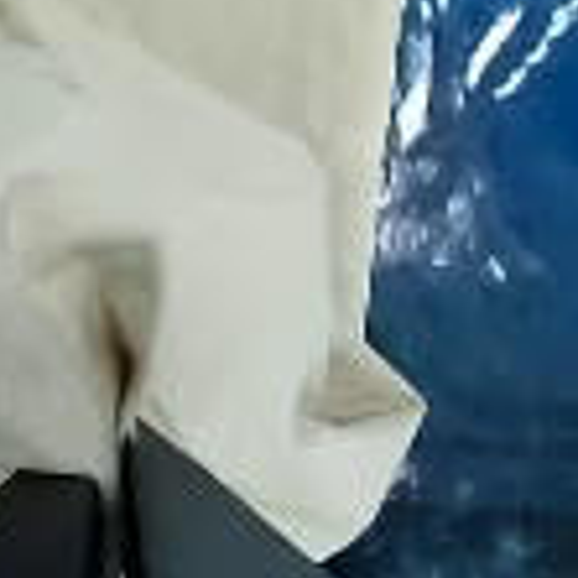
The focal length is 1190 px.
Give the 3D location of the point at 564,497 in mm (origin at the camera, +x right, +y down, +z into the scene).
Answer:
(92, 71, 422)

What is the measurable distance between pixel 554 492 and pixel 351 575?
7.4cm

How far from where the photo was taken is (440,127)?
38.4 centimetres

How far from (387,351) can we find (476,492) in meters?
0.06

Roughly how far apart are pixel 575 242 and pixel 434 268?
1.73 inches

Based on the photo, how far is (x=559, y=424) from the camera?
415 millimetres

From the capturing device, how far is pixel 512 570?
0.43 m

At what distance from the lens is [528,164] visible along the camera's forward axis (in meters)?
0.39

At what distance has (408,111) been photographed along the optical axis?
0.38 meters

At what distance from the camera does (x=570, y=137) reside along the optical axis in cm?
38.8

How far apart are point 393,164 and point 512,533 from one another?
5.37 inches

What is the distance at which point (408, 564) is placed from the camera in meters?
0.42

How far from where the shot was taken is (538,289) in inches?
15.78

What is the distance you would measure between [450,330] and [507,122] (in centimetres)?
6.9

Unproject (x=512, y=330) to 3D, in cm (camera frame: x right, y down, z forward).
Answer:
(7.2, 1.4, 40.4)

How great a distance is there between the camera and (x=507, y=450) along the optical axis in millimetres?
416

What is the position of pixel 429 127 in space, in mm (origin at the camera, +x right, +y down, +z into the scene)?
(43, -50, 383)
